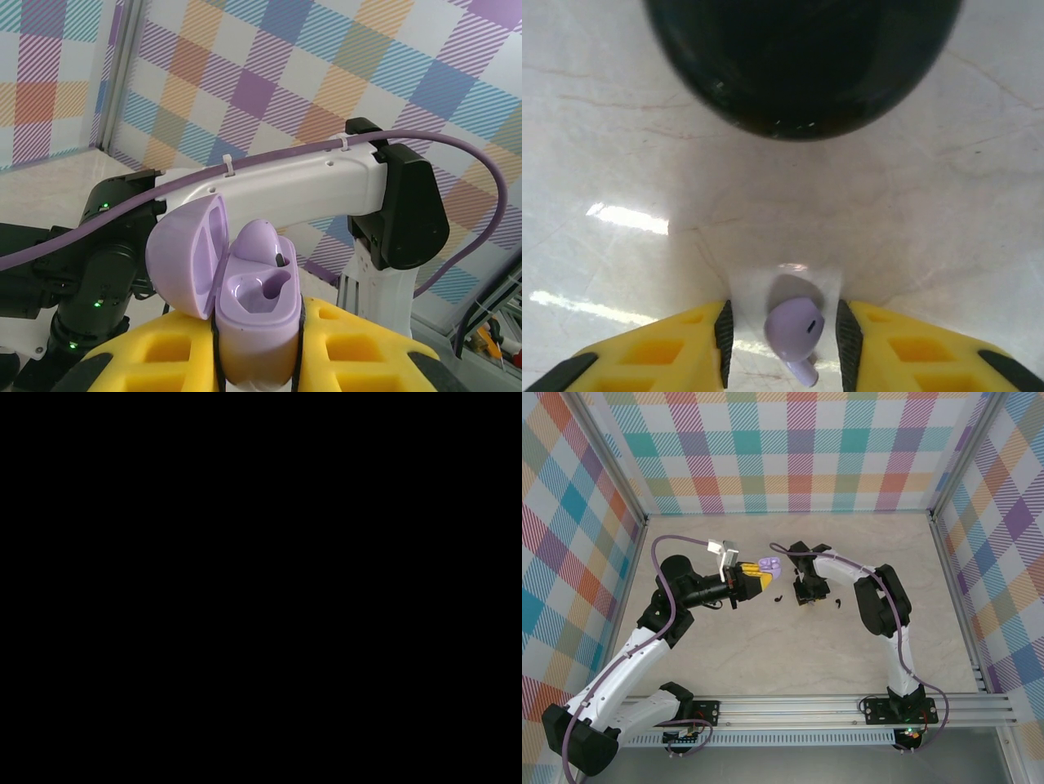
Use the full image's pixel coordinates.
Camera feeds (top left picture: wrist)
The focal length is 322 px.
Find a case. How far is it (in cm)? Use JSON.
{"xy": [256, 328], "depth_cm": 6.5}
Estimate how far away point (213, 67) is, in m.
0.754
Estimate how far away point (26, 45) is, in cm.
57.8
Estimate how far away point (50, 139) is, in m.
0.734
